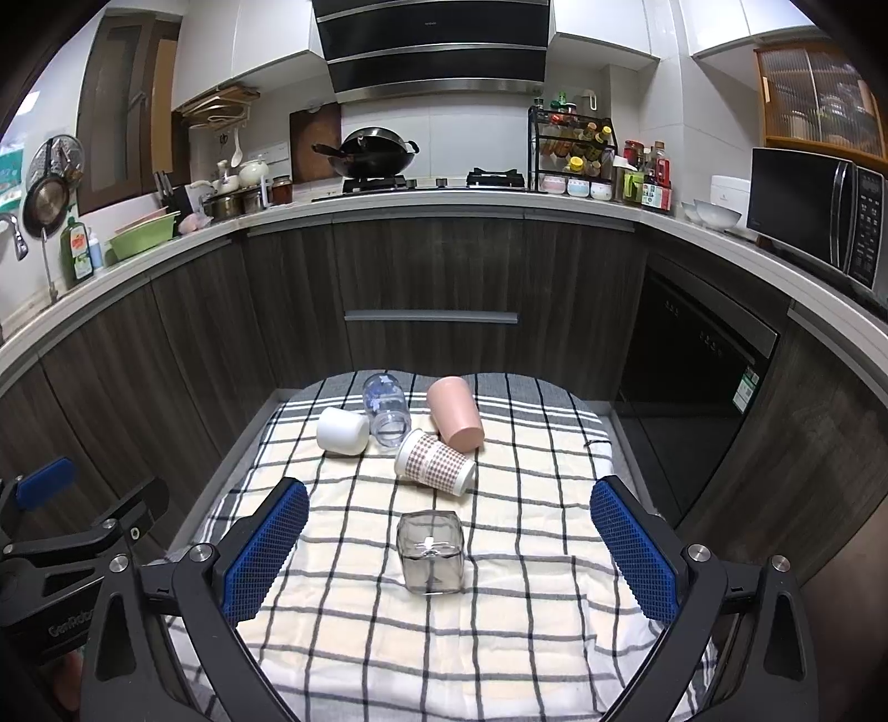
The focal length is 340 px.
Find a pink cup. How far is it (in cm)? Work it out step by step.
Location: (454, 412)
Endpoints: (441, 379), (469, 451)
Apparent span = √((469 − 441)² + (451 − 379)²) = 77 px
Physical span ≈ 12.2 cm
Depth = focal length × physical span ÷ apparent span = 340 × 12.2 ÷ 77 = 53.9 cm
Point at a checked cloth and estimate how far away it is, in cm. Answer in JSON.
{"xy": [547, 632], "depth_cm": 27.7}
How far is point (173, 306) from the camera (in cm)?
72.6
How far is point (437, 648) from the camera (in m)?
0.269
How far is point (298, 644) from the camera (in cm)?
25.6
